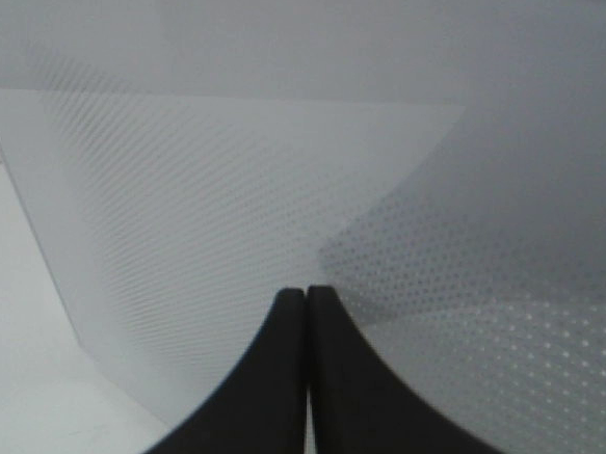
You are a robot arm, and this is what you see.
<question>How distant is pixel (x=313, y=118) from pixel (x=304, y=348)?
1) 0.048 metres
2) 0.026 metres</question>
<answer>1)</answer>
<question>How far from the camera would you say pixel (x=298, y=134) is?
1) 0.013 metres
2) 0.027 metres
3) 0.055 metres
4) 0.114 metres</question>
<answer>4)</answer>
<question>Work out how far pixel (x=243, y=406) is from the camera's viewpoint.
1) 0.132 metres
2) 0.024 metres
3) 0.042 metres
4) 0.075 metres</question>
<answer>4)</answer>
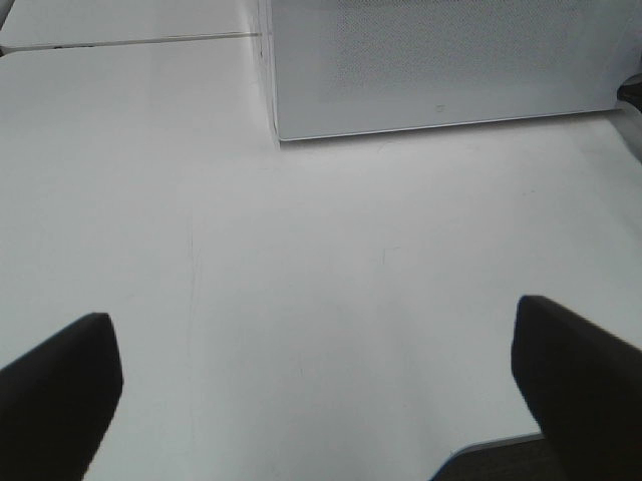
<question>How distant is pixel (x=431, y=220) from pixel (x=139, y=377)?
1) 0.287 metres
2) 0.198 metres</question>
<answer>1)</answer>
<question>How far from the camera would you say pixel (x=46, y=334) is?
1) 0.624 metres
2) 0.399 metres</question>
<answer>2)</answer>
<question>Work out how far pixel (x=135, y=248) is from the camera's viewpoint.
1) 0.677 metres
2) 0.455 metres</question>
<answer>2)</answer>
